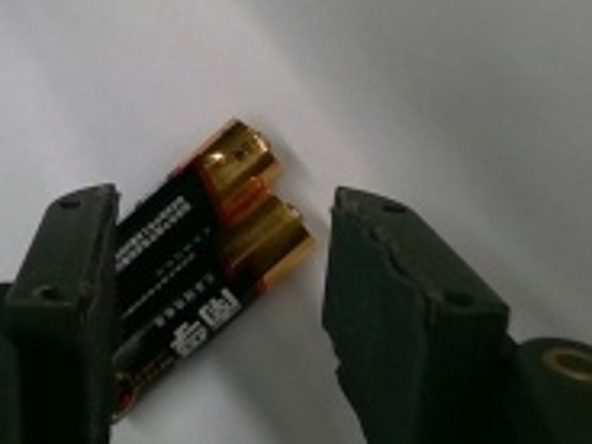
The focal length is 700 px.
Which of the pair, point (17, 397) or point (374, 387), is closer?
point (17, 397)

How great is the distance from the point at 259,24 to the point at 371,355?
3.24 inches

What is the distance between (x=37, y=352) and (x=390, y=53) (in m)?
0.097

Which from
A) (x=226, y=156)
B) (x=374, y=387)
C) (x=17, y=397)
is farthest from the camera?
(x=226, y=156)

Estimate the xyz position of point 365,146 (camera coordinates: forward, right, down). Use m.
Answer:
(0.136, 0.012, -0.014)

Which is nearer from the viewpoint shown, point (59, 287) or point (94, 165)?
point (59, 287)

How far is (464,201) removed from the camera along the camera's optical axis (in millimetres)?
133

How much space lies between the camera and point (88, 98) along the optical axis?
0.465 feet

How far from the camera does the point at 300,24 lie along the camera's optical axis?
5.61 inches

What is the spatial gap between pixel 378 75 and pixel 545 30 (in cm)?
3.1

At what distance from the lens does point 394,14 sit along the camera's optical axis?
0.466ft

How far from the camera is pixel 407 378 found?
76 millimetres

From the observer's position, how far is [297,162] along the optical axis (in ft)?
0.447

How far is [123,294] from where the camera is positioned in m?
0.119

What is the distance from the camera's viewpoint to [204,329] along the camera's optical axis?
0.398 feet

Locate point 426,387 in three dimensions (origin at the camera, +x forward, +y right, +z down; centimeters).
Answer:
(7.3, 1.2, 1.6)

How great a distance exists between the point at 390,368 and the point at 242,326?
0.054m

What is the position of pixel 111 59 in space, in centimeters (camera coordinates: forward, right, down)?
(14.3, -3.9, -3.5)

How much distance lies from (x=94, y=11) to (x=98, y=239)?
8.2cm

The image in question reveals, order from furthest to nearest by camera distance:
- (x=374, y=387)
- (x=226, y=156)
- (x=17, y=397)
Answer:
(x=226, y=156)
(x=374, y=387)
(x=17, y=397)

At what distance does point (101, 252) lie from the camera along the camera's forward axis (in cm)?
8.1

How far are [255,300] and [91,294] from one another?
60 millimetres
